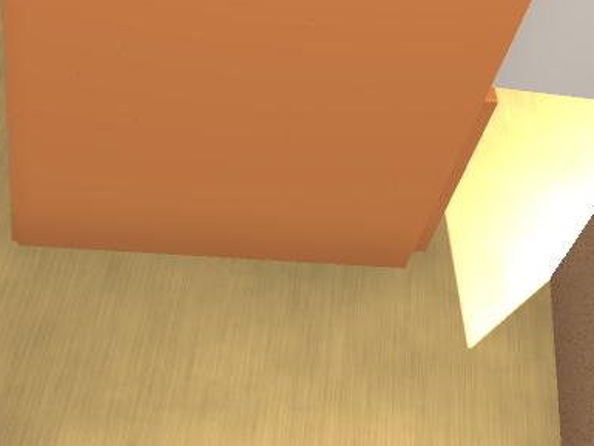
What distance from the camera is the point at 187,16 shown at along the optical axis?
0.418m

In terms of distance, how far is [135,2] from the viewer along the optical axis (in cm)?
41.1

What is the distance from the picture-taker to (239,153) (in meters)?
0.490

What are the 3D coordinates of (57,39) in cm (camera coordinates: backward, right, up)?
(-42.7, -10.0, 7.8)

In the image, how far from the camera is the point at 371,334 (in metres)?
0.548

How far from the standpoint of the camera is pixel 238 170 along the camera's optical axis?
501 millimetres

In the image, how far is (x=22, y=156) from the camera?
0.486 m

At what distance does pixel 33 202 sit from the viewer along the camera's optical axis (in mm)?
515

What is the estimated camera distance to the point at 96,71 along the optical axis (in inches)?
17.43

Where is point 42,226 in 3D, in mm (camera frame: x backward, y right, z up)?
(-530, -130, -1)

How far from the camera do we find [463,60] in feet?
1.455
